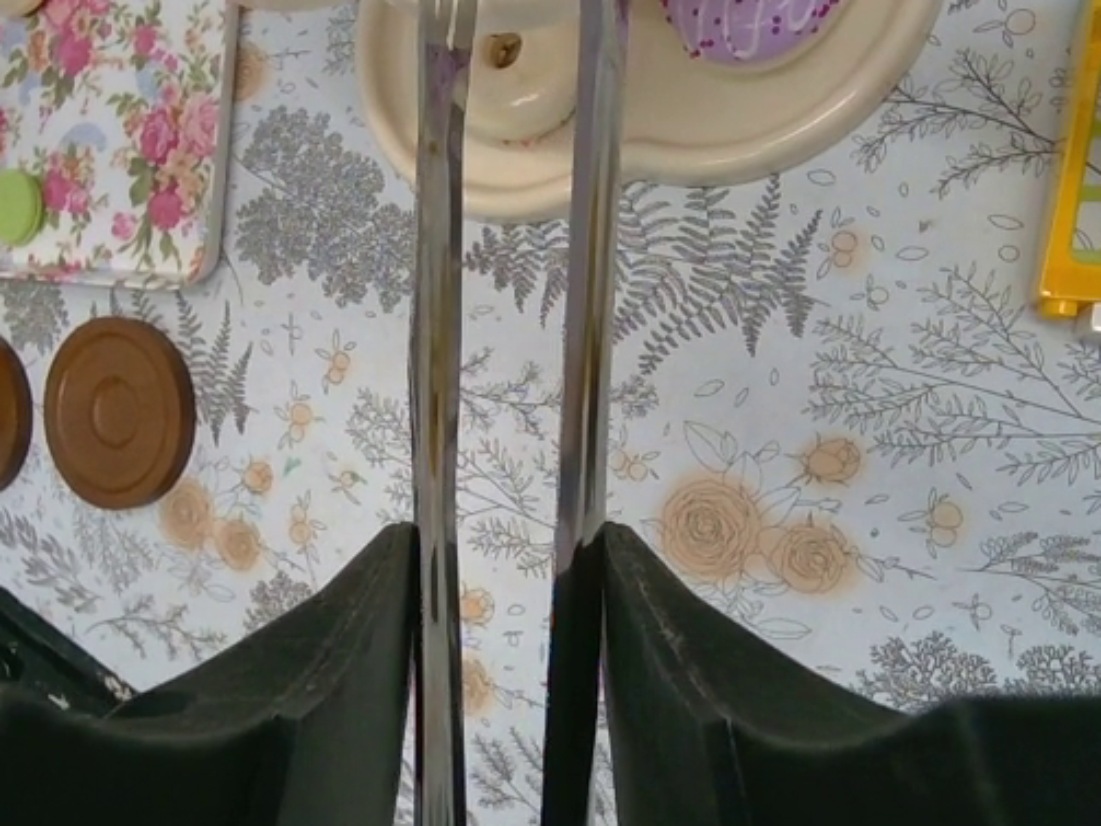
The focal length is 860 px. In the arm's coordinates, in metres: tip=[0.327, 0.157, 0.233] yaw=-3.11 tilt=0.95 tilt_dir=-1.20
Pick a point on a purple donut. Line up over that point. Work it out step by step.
Purple donut: pixel (732, 14)
Spot straight below the gripper: (747, 479)
Gap right in the image ≈ 0.003 m
Gap up in the image ≈ 0.169 m
Image right, in the arm's axes = (cos(yaw), sin(yaw)) = (cos(-3.11), sin(-3.11)) = (-1.000, -0.032)
Image up, in the arm's axes = (-sin(yaw), cos(yaw)) = (0.032, -1.000)
Move = gap right · image right + gap up · image up = 0.003 · (-1.000, -0.032) + 0.169 · (0.032, -1.000) = (0.002, -0.169) m
New position = tip + move = (0.327, 0.157) + (0.002, -0.169) = (0.329, -0.012) m
Length of the move = √(0.002² + (-0.169)²) = 0.169 m
Already lined up (within 0.02 m)? 0.169 ≥ 0.02, so no
